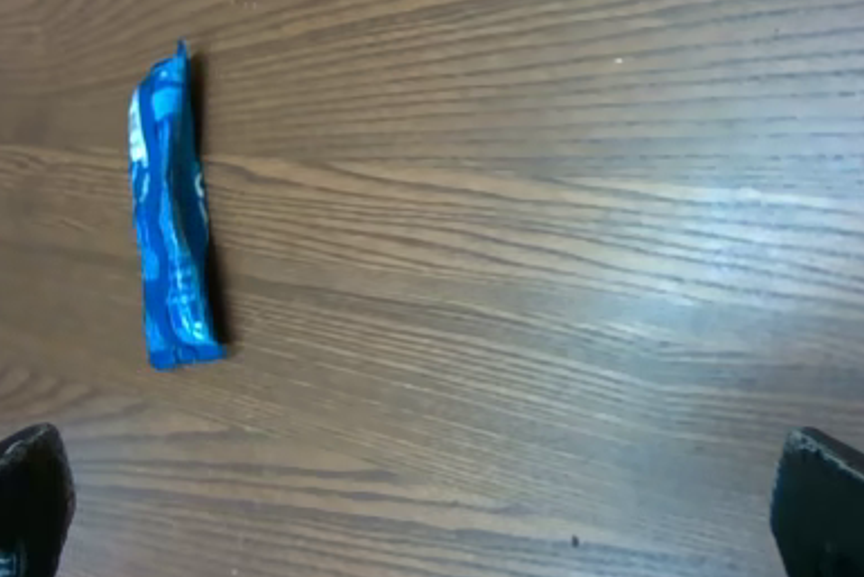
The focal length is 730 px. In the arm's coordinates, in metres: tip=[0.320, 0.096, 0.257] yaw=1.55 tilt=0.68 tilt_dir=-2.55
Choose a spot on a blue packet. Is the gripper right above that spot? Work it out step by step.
Blue packet: pixel (167, 180)
Where the gripper would land: (663, 337)
Gap right in the image ≈ -0.279 m
Gap up in the image ≈ 0.083 m
Image right, in the arm's axes = (cos(yaw), sin(yaw)) = (cos(1.55), sin(1.55)) = (0.021, 1.000)
Image up, in the arm's axes = (-sin(yaw), cos(yaw)) = (-1.000, 0.021)
Move = gap right × image right + gap up × image up = -0.279 × (0.021, 1.000) + 0.083 × (-1.000, 0.021) = (-0.089, -0.277) m
New position = tip + move = (0.320, 0.096) + (-0.089, -0.277) = (0.231, -0.181) m
Length of the move = √((-0.089)² + (-0.277)²) = 0.291 m
Lined up (within 0.02 m)? 0.291 ≥ 0.02, so no
